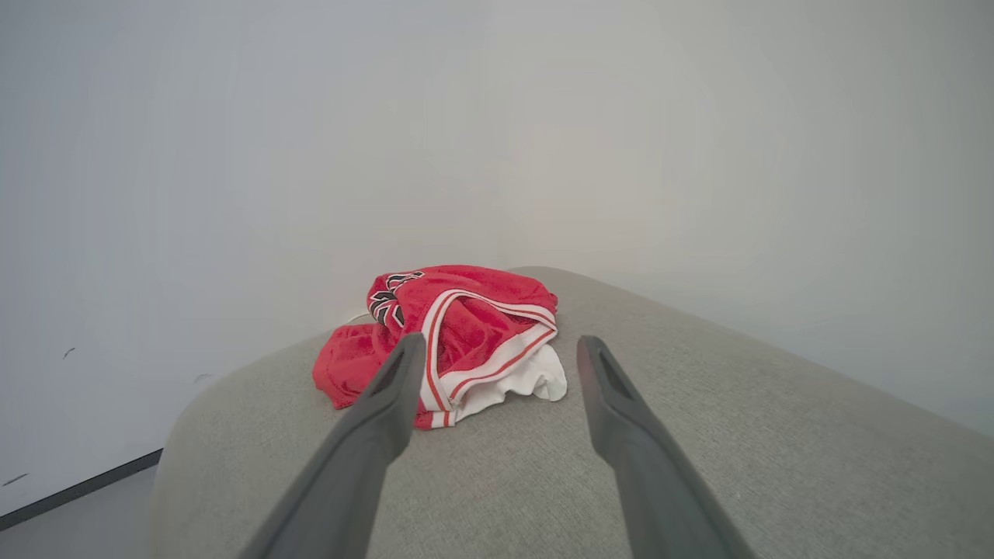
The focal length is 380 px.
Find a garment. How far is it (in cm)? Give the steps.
Position in the image: (481, 309)
Edge pixels: (317, 360), (555, 333)
Span in pixels = √((555 − 317)² + (360 − 333)²) = 240 px
Physical span ≈ 22.2 cm
Distance = focal length × physical span ÷ span in pixels = 380 × 22.2 ÷ 240 = 35.1 cm
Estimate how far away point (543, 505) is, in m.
0.23
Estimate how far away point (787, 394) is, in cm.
28.4
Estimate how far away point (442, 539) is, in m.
0.22
